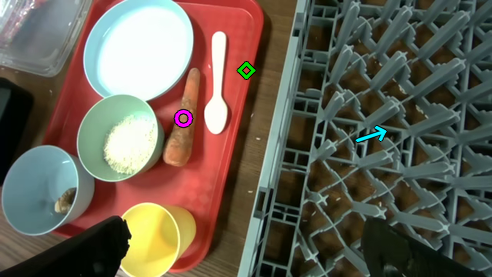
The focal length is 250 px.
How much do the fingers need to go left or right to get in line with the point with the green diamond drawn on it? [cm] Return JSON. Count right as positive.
{"right_cm": 0.2}
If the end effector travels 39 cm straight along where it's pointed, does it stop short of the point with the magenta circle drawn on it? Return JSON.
{"result": false}
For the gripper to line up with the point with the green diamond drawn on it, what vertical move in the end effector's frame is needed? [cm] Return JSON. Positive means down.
{"down_cm": -1.0}
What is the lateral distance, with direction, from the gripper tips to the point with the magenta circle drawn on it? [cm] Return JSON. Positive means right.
{"right_cm": -8.4}
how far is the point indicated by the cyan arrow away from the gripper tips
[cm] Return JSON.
{"result_cm": 28.9}
